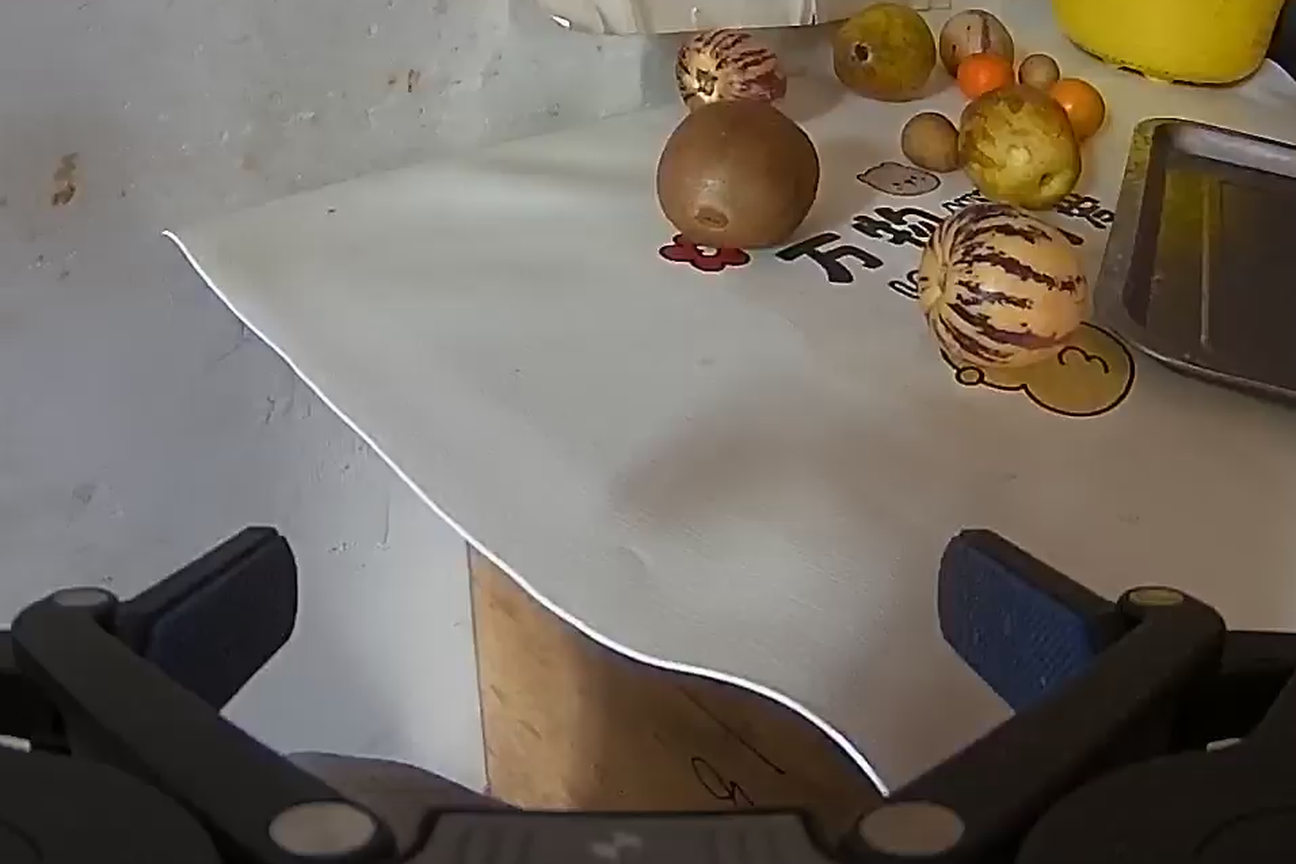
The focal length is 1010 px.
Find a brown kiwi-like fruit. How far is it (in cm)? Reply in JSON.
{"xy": [739, 164], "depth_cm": 34.9}
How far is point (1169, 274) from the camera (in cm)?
36.8
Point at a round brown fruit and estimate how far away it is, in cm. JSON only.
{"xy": [1017, 140], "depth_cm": 39.0}
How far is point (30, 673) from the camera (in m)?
0.08
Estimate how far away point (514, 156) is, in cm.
43.8
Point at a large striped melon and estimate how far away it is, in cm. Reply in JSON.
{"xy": [1002, 286], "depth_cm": 27.2}
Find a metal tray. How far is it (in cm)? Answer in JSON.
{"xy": [1266, 267], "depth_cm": 37.6}
